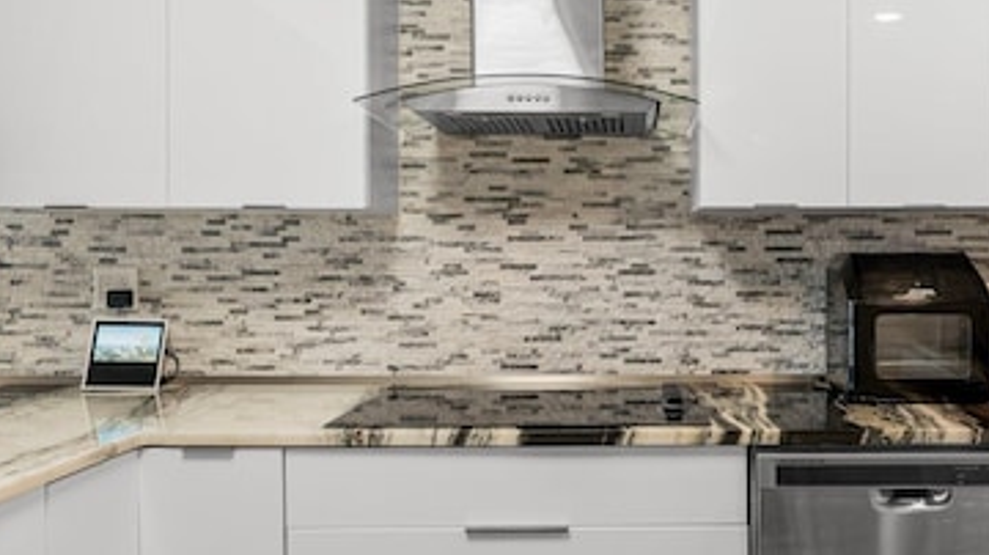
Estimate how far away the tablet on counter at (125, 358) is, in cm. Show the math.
Endpoints: (87, 354), (167, 354)
Actual span ≈ 20.4 cm
Span in pixels = 167 - 87 = 80 px
Focal length ≈ 960 px
Depth = focal length · actual span / span in pixels = 960 · 20.4 / 80 = 244.8 cm
